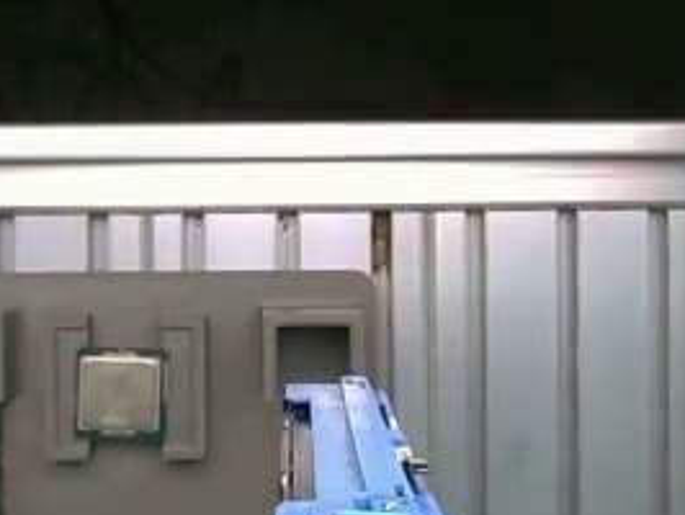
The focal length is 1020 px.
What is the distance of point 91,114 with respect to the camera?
4.045ft

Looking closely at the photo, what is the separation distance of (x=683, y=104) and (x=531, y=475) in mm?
957

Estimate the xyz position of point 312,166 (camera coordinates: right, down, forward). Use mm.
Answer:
(-13, -39, 427)

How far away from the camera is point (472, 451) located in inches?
17.24

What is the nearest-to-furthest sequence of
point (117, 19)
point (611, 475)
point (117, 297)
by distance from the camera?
1. point (117, 297)
2. point (611, 475)
3. point (117, 19)

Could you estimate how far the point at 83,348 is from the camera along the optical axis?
406mm

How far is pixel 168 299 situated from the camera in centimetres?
41.5

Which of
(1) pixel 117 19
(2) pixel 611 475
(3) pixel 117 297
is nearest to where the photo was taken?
(3) pixel 117 297

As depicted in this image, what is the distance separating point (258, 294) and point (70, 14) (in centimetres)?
91.3

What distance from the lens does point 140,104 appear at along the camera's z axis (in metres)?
1.235

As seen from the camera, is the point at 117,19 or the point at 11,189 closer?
the point at 11,189

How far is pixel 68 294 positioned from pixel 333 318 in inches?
4.33

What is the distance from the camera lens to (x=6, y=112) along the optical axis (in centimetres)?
122.7

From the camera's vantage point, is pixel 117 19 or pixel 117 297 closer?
pixel 117 297

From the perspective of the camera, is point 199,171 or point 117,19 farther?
point 117,19

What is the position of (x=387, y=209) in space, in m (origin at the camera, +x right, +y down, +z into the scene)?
(0.019, -0.020, 0.432)

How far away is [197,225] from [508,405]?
152mm

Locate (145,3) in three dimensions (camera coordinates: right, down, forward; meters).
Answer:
(-0.241, -0.311, 1.227)

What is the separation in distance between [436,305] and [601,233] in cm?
7.7

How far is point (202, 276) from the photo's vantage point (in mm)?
418

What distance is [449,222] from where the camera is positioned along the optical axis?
0.432m

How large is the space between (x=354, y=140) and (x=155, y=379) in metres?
0.128

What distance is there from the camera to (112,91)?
1.231 m
